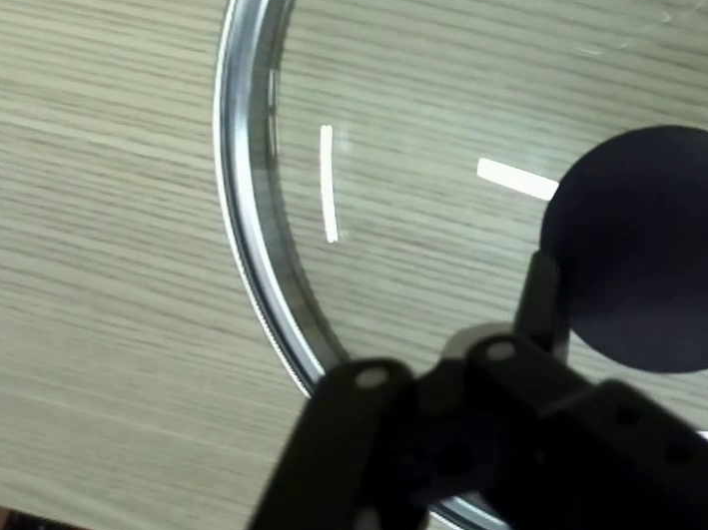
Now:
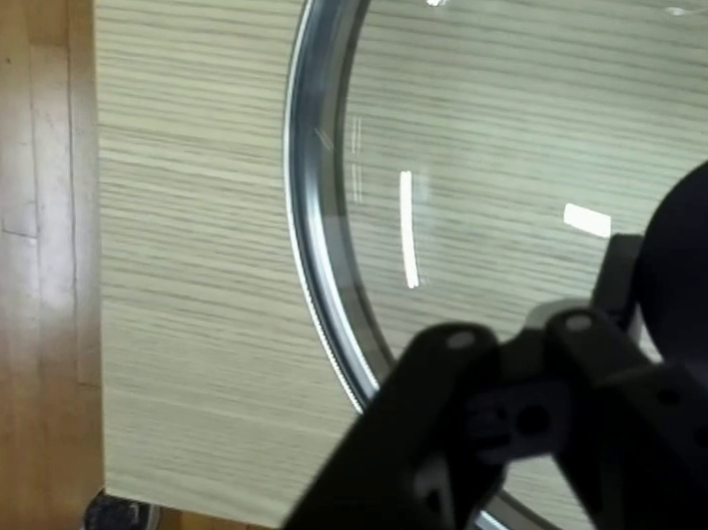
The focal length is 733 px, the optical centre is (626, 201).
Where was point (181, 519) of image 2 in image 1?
hidden
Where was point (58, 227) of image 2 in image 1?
hidden
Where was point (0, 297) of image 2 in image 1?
out of view
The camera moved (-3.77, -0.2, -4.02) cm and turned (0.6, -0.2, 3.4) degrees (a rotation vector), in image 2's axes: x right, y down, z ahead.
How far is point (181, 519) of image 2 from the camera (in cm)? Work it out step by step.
In image 1: hidden, so can't triangulate
Depth by eye ≈ 128.6 cm
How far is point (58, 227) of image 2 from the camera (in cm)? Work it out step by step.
In image 1: hidden, so can't triangulate
Depth by eye ≈ 116.0 cm
